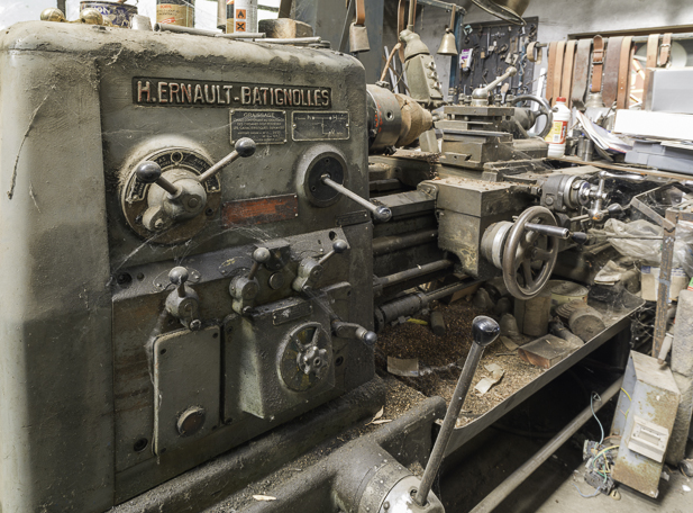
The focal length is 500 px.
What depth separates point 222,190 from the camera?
104 centimetres

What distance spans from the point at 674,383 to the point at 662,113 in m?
1.48

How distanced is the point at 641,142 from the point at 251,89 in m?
2.69

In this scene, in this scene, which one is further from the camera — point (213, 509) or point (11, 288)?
point (213, 509)

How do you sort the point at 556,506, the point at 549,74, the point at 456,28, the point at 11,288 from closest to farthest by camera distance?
the point at 11,288 → the point at 556,506 → the point at 456,28 → the point at 549,74

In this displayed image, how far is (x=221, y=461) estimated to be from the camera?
3.65 feet

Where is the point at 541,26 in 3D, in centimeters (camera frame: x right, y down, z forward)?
(212, -250, 558)

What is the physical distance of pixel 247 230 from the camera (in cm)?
110

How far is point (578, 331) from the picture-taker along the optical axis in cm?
217

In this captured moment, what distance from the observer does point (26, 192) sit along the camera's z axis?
2.63 feet

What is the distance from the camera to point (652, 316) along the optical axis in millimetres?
2638

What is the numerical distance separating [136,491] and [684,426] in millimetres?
2313

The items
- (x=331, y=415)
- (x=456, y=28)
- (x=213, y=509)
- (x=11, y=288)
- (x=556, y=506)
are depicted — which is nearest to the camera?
(x=11, y=288)

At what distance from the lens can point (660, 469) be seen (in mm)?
2087

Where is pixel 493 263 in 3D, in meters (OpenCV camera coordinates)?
(0.50, 0.03, 1.73)

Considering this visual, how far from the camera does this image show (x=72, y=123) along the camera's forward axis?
826 mm

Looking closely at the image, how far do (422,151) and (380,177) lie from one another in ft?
1.10

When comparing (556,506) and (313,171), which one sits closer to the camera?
(313,171)

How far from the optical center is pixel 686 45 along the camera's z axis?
15.5 ft

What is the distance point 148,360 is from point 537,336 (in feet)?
5.51

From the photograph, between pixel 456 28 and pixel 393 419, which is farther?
pixel 456 28

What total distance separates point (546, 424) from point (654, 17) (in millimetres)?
4241

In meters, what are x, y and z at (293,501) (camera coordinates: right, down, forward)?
(-0.12, 0.55, 1.11)
